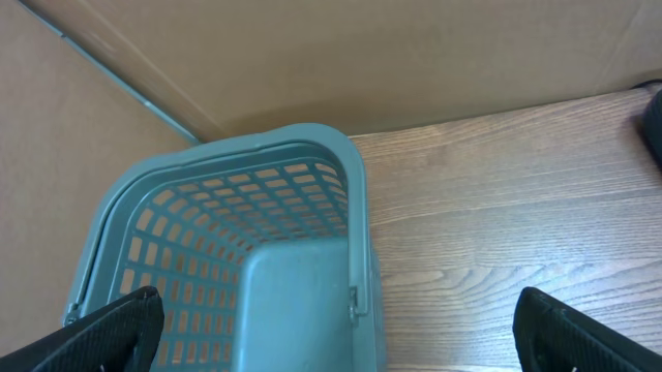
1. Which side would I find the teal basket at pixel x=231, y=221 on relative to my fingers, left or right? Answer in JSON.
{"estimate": "left"}
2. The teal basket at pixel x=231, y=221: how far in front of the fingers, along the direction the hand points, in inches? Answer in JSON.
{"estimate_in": 13.7}
